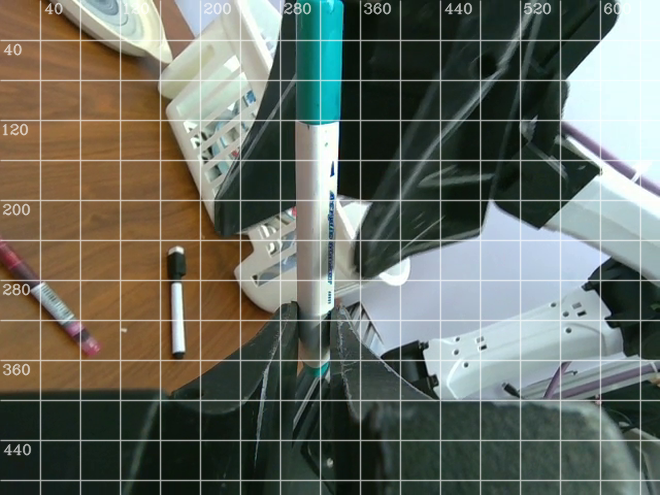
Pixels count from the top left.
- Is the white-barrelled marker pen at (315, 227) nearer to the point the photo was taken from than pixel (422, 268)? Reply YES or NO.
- YES
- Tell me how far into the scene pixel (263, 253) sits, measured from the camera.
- 43.8 centimetres
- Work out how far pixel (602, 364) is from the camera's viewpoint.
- 67.3 centimetres
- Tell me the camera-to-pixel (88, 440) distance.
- 3.1 centimetres
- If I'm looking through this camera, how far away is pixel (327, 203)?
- 12.3 centimetres
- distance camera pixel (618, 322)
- 38.8 centimetres
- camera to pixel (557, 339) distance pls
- 41.1 centimetres
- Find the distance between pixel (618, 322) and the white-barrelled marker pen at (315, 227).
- 39.3 centimetres
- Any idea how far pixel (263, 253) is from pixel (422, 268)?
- 40.4 centimetres
